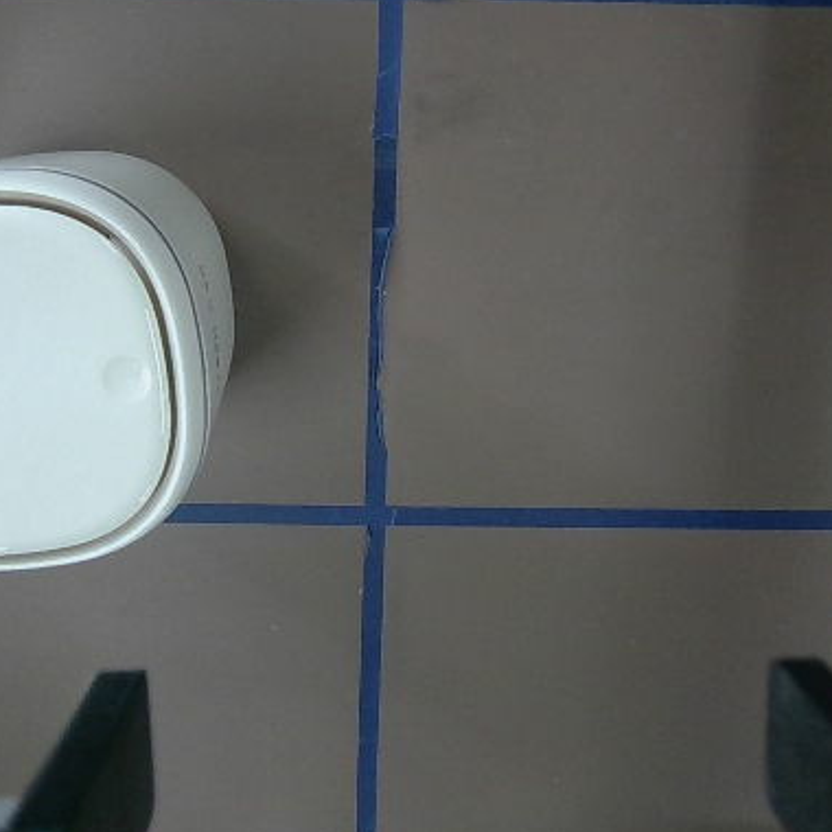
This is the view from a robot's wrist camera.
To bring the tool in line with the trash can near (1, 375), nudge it left.
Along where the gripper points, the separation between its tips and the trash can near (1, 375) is 0.162m.
